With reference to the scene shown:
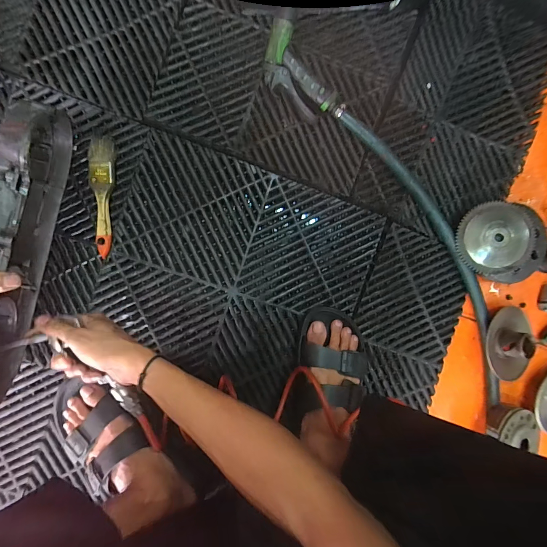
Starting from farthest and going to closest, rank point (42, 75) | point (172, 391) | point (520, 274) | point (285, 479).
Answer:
point (520, 274) → point (42, 75) → point (172, 391) → point (285, 479)

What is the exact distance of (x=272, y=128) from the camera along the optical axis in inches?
19.87

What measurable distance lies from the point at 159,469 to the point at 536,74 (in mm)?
868

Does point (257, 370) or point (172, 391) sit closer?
point (172, 391)

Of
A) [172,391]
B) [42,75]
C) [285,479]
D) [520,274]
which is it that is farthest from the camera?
[520,274]

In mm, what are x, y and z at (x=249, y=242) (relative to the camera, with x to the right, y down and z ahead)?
(-39, -50, 509)

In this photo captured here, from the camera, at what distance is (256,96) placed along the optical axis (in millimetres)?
501

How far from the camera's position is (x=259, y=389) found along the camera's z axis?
1.723 ft

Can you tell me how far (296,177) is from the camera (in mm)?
508

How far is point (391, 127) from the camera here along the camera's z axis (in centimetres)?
52.0

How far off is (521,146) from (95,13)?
2.365ft

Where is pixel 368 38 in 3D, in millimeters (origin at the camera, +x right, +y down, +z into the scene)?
(154, -381, 506)

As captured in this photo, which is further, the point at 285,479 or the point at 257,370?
the point at 257,370

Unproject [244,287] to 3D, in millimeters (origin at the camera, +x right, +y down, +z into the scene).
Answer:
(-48, 22, 512)

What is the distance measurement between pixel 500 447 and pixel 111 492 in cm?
48.4

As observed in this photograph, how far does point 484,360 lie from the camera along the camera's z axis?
523mm

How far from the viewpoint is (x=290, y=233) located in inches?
20.43

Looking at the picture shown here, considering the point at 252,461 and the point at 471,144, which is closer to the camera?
the point at 252,461

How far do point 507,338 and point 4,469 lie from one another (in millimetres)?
838

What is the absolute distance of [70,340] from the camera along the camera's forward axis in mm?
372

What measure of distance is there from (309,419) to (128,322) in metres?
0.319

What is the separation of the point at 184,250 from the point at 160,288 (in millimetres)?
73

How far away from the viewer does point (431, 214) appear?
0.526m
